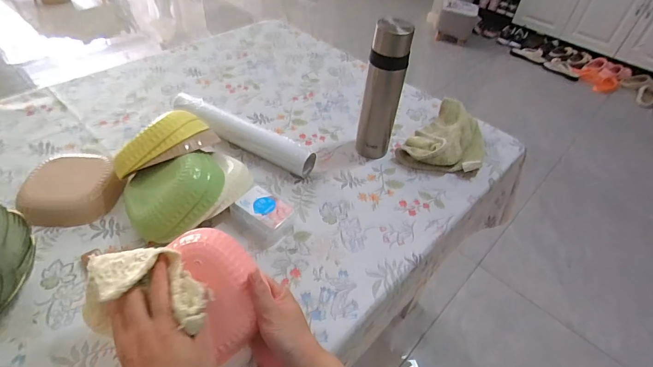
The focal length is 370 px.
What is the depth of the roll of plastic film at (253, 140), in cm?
67.0
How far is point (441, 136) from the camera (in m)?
0.695
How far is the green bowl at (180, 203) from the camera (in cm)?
52.5
